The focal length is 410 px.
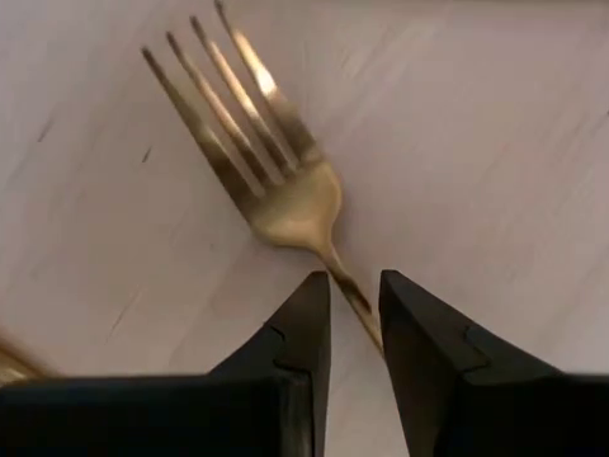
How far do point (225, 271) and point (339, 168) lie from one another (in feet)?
0.140

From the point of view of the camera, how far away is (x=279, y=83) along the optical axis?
0.109 metres

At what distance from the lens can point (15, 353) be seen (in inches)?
4.48

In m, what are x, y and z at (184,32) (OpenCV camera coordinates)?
(-0.030, -0.050, 0.104)

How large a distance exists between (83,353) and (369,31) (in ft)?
0.388

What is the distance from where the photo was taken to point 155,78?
0.346ft

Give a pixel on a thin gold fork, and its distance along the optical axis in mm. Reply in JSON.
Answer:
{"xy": [287, 205], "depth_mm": 112}

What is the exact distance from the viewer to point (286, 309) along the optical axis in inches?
3.27

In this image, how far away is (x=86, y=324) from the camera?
0.115 meters

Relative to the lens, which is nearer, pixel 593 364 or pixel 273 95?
pixel 273 95

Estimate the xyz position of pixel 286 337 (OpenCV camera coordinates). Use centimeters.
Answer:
(-0.3, 1.9, 7.1)

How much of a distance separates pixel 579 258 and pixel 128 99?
0.138 m

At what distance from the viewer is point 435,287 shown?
123 mm

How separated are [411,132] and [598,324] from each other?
88mm

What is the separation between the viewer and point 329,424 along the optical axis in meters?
0.127

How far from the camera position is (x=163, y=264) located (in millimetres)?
114
